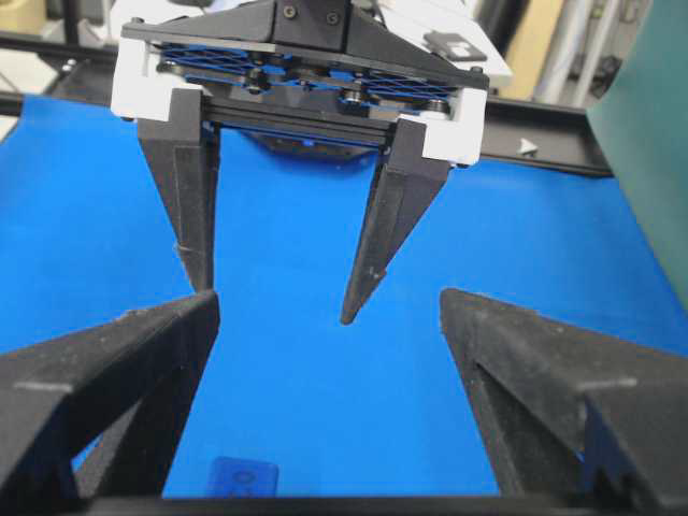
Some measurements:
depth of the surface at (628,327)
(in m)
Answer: That's 0.609 metres.
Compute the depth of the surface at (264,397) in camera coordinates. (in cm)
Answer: Depth: 49.7 centimetres.
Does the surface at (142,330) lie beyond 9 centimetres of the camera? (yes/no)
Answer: yes
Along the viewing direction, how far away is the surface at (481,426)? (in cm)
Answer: Estimated at 13.2 centimetres.
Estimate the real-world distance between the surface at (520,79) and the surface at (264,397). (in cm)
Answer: ~184.4 centimetres
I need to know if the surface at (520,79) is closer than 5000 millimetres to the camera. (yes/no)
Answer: yes
